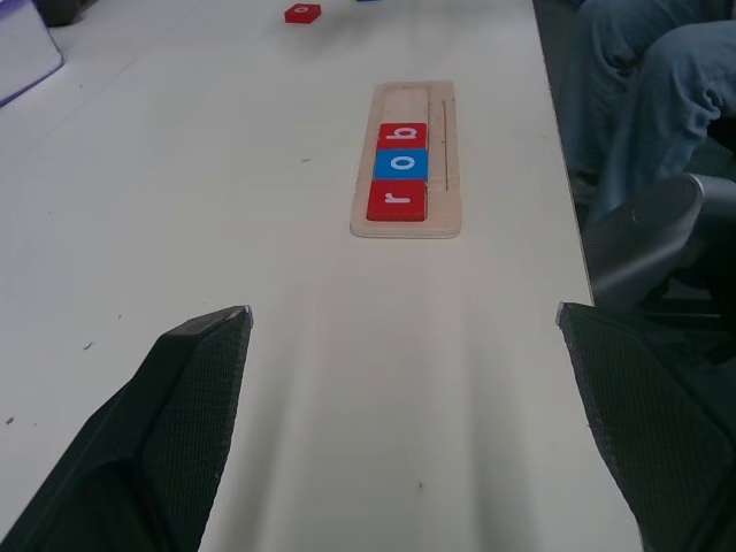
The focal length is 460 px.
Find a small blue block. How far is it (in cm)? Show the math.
Position in the image: (395, 163)
Endpoints: (375, 163), (427, 164)
Span in the image = sqrt((427 - 375)**2 + (164 - 163)**2) = 52 px
Real span ~ 3.0 cm
Depth = focal length * real span / span in the image = 460 * 3.0 / 52 = 26.5 cm
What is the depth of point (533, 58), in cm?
34.6
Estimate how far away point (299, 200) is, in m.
0.253
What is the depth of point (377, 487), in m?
0.153
